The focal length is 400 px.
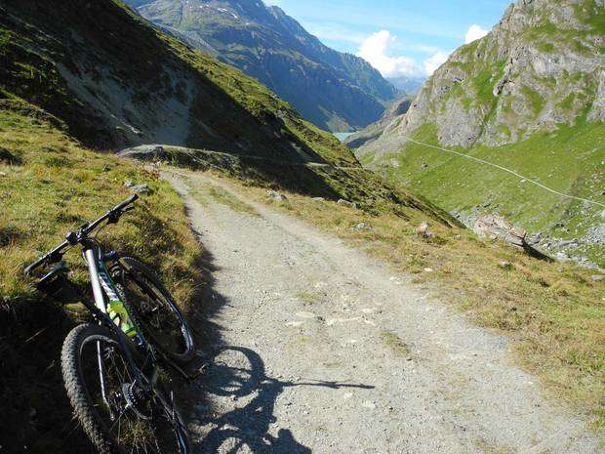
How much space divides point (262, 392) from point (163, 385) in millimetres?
1855

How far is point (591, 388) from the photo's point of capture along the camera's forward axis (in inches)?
311

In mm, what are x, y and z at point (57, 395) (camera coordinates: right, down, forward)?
(-3321, 2284, 5355)

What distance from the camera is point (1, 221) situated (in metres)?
9.00

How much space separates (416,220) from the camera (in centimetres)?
6575

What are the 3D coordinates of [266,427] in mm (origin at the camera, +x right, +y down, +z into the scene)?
(-605, 3398, 6723)

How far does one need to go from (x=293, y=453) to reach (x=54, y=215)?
8.63 meters

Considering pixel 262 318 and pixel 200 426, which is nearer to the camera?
pixel 200 426

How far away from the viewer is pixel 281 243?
18.6m

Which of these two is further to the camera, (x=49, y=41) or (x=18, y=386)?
(x=49, y=41)

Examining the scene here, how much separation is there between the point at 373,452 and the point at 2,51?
47.8 m

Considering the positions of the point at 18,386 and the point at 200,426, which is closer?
the point at 18,386

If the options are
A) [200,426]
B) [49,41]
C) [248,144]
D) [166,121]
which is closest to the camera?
[200,426]

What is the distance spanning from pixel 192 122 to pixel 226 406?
60.2 m

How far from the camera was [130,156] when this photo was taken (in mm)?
38469

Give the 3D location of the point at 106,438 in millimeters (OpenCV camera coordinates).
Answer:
(-2157, 2334, 4363)

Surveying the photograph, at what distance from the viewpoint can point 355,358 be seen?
9.09m

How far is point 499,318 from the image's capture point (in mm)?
10859

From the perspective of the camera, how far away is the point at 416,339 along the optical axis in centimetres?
1020

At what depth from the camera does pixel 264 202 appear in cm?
2830

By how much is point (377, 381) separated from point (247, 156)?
55.6 meters

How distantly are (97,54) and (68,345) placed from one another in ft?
204

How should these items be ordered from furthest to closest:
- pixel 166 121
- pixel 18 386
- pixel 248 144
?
pixel 248 144 > pixel 166 121 > pixel 18 386
